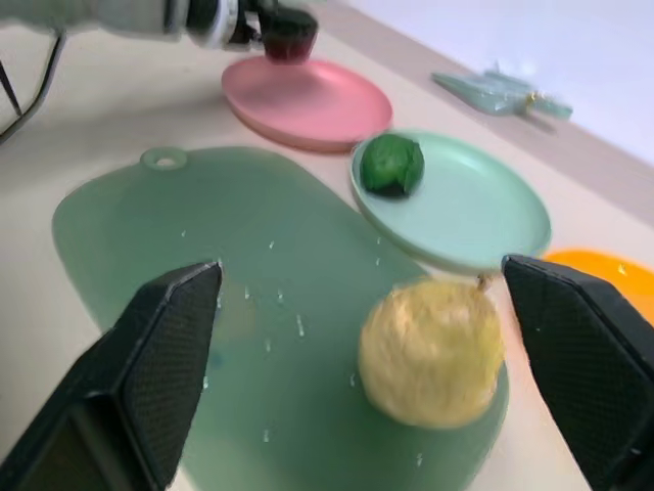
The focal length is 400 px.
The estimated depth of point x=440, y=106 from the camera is 55.8 centimetres.
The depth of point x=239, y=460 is 19.5 centimetres.
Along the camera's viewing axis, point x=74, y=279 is 24.5 centimetres out.
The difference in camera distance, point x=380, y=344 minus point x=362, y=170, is -16.0 centimetres.
